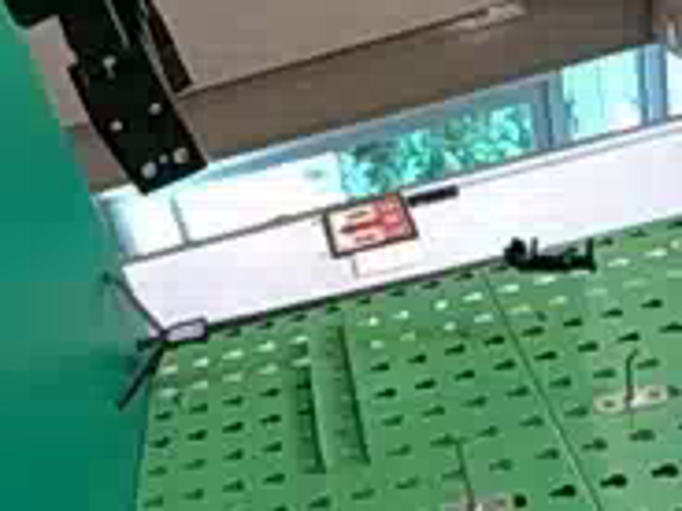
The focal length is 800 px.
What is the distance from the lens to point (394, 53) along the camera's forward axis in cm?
263.9

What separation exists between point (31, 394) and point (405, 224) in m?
0.95

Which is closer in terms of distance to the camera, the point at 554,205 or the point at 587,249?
the point at 587,249

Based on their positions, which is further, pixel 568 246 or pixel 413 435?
pixel 568 246

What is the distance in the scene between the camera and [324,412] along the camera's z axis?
3.375ft

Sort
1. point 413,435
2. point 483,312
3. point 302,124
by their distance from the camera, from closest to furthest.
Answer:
point 413,435, point 483,312, point 302,124

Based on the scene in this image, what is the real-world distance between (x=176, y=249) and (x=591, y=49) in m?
1.65

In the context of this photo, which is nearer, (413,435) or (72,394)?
(72,394)

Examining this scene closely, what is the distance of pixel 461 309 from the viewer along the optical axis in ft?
3.77

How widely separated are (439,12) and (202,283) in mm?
1396

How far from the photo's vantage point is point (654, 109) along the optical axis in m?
3.20

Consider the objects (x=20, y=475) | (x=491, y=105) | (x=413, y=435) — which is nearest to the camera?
(x=20, y=475)

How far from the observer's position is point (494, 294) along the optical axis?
116.1 centimetres

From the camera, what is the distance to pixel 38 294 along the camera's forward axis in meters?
0.86

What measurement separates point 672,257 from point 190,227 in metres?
1.89

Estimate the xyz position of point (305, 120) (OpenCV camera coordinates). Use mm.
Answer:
(-126, -462, 2721)

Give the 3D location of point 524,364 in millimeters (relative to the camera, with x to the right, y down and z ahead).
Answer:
(219, 132, 1031)

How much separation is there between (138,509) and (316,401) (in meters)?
0.26

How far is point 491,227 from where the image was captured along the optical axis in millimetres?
1515

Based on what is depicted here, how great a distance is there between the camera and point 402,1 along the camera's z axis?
2.54 meters

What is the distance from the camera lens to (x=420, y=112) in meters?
3.09

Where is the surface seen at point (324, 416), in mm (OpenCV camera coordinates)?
(-25, 201, 1023)

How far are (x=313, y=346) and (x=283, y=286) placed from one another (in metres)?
0.40
